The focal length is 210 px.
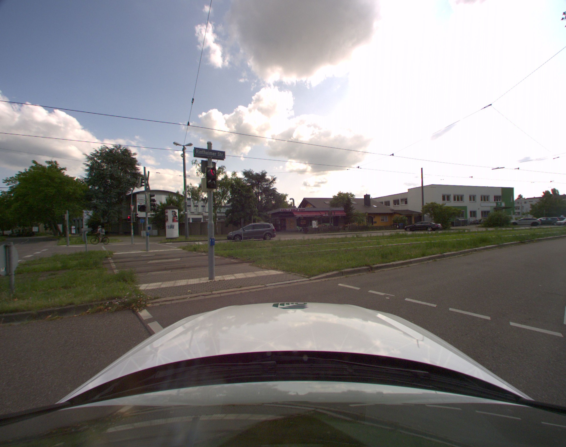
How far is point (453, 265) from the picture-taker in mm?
6706

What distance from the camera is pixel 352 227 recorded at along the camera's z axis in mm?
34277

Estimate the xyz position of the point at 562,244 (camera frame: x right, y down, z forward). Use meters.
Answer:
(14.08, 1.11, 10.81)

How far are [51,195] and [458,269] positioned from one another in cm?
4776

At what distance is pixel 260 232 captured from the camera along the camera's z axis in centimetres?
2068

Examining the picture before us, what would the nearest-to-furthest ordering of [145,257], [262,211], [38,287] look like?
[38,287], [145,257], [262,211]

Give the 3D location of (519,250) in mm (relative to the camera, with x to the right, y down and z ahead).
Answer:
(10127, 1220, 9237)

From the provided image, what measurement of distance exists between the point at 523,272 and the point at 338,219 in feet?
110

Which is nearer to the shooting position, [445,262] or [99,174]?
[445,262]

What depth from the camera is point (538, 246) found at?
10367mm

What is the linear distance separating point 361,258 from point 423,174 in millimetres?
39658

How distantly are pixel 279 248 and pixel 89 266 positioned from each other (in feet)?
26.6

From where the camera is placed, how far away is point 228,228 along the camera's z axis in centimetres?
3675

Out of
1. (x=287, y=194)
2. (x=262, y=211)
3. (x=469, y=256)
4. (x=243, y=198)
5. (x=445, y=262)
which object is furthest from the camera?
(x=287, y=194)

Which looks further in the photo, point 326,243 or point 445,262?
point 326,243

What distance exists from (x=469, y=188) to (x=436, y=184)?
10875mm

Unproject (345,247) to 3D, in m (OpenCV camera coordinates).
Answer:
(3.42, 1.47, 12.37)

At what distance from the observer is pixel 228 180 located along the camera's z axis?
3244 cm

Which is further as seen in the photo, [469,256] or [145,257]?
[145,257]

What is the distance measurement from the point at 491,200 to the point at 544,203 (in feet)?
51.6

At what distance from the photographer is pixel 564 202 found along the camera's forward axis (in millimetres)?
53787

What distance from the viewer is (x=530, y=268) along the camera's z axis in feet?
20.6

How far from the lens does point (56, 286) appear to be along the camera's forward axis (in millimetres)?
5105
